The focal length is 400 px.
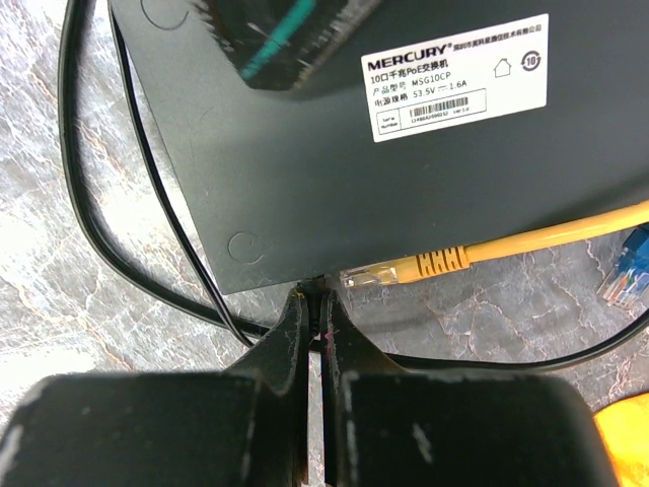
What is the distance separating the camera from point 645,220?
0.367ft

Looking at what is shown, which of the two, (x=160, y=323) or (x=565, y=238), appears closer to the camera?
(x=565, y=238)

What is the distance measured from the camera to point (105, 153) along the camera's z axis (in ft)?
0.43

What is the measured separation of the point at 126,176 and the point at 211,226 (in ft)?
0.14

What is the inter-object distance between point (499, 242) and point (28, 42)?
0.504 ft

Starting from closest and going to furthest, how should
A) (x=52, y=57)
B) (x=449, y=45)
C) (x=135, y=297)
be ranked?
(x=449, y=45)
(x=52, y=57)
(x=135, y=297)

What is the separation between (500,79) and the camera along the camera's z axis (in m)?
0.10

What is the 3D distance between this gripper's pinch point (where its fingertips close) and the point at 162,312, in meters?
0.06

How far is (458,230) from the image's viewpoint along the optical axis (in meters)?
0.12

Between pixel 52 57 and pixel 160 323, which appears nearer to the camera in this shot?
pixel 52 57

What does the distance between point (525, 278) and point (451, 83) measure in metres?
0.09

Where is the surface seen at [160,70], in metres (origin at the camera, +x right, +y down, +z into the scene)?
(-0.040, -0.043, 0.097)

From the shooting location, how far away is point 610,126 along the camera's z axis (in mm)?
104

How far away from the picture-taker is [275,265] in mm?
120

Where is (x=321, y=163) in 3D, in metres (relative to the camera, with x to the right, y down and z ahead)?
(0.000, -0.022, 0.107)

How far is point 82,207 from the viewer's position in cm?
13.6

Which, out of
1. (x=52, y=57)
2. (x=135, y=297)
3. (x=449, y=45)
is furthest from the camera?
(x=135, y=297)

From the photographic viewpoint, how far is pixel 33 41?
11.8 cm

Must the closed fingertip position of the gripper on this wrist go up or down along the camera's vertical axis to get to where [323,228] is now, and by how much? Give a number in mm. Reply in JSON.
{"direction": "up", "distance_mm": 25}

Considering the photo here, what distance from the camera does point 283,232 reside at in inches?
4.53

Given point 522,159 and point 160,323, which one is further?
point 160,323

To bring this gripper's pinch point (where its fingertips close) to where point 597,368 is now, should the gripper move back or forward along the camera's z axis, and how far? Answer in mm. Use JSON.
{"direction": "forward", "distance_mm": 23}

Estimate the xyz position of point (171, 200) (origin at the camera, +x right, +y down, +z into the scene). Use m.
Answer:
(-0.052, -0.015, 0.137)

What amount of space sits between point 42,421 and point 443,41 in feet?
0.34

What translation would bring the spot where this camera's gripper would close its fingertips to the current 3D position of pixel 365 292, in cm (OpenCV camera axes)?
(1.9, -0.2, 0.5)
